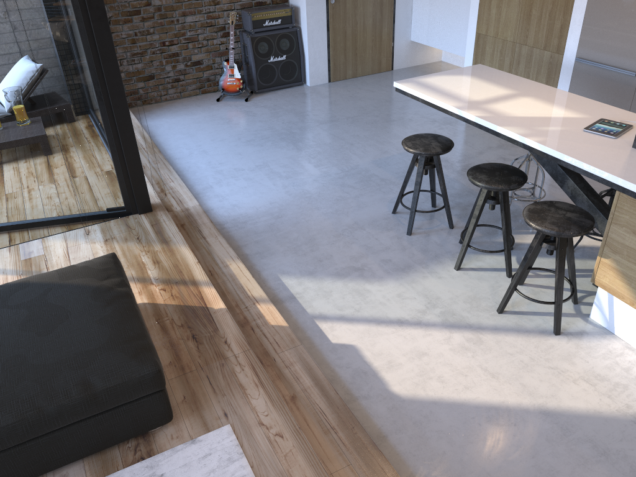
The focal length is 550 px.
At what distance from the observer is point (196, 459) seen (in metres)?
2.23

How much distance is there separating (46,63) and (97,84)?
30cm

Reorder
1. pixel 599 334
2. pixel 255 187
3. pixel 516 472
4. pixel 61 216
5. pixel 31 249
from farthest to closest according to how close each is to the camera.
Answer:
1. pixel 255 187
2. pixel 61 216
3. pixel 31 249
4. pixel 599 334
5. pixel 516 472

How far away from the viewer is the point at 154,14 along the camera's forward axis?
624 cm

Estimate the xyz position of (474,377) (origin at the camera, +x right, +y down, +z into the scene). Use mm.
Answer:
(797, 665, 2809)

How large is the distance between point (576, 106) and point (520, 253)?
997 mm

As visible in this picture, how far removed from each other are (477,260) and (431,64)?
481 cm

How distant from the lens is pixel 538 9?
4.85 m

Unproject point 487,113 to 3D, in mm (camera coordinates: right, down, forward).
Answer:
(1049, -825, 3414)

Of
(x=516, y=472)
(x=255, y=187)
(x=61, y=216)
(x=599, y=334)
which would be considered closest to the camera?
(x=516, y=472)

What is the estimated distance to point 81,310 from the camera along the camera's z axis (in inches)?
96.9

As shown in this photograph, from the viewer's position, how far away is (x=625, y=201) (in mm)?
2641

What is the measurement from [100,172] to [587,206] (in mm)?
3159

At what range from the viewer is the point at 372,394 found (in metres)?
2.74

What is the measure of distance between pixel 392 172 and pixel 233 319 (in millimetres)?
2324

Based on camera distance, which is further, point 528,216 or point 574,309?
point 574,309

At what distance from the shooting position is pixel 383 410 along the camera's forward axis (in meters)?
2.66

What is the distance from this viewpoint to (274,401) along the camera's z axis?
2467mm

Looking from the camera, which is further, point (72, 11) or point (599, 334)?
point (72, 11)

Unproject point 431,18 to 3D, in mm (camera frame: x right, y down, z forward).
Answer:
(1428, -2881, 6939)

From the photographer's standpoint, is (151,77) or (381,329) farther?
(151,77)

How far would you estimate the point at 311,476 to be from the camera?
2.15 m

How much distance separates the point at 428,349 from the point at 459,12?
4928mm
